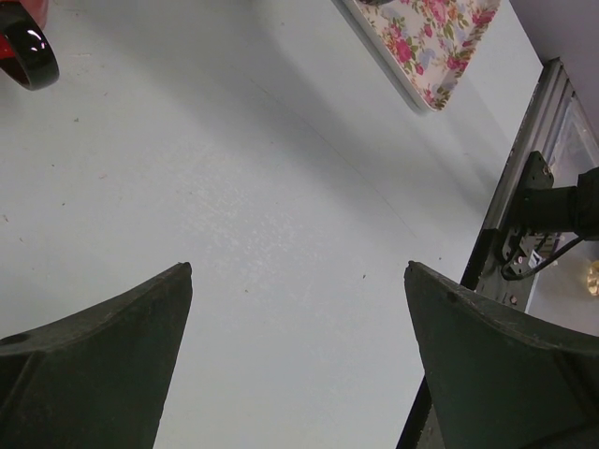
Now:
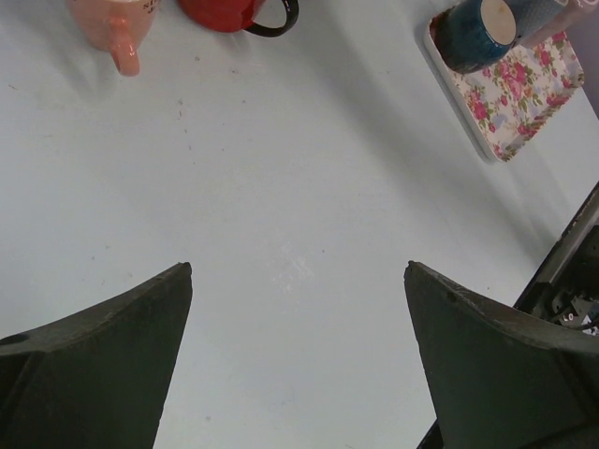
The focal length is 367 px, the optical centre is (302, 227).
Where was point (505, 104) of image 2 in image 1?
[430, 34]
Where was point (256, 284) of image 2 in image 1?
hidden
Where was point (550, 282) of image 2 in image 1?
[497, 227]
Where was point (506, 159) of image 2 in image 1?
[440, 106]
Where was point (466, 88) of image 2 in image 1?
[383, 24]
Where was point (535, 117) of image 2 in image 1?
[463, 43]
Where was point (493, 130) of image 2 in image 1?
[421, 72]
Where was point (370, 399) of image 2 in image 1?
[337, 430]
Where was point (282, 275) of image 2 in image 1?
[200, 342]
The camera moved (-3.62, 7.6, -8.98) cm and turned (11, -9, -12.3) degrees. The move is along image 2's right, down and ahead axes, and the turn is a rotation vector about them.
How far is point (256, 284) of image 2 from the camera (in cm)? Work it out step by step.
In image 1: hidden, so can't triangulate
Estimated depth ≈ 33.6 cm
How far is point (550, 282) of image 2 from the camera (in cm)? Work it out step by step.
In image 1: (497, 227)
Lens distortion: small
Without the rotation = (497, 227) rotated by (-11, 9, 12.3) degrees = (573, 357)
Parallax in y = 357 − 282 = 75 px
Pixels from centre = 357 − 227 = 130 px
Depth = (focal length × move down − pixels from centre × move ahead) / parallax = (367 × 7.6 − 130 × (-8.98)) / 75 = (2789.2 − (-1167.4)) / 75 = 3956.6 / 75 = 52.8 cm
